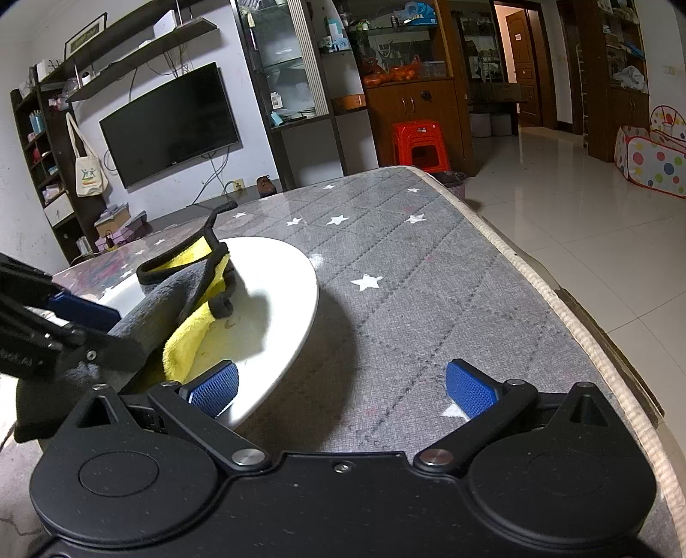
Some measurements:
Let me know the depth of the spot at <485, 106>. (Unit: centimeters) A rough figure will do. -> Approximately 324 cm
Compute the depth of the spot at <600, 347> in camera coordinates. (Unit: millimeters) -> Approximately 137 mm
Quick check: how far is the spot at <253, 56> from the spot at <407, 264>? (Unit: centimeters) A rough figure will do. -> Approximately 186 cm
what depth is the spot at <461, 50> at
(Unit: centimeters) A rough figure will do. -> Approximately 181 cm
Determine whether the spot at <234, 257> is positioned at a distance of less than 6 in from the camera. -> No
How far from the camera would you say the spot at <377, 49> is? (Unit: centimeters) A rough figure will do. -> Approximately 191 cm
